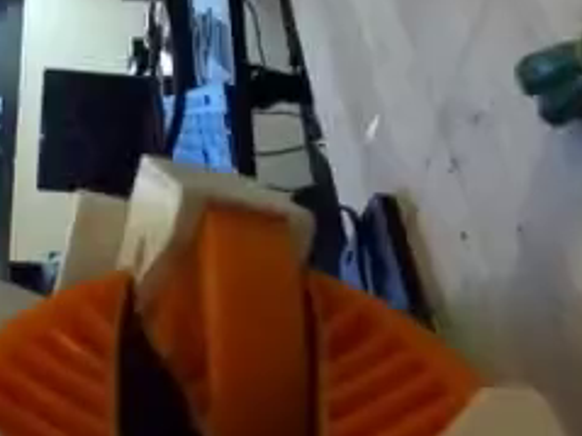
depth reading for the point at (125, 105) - 2.066 m
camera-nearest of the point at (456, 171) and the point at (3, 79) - the point at (456, 171)
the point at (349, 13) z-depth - 0.604 m
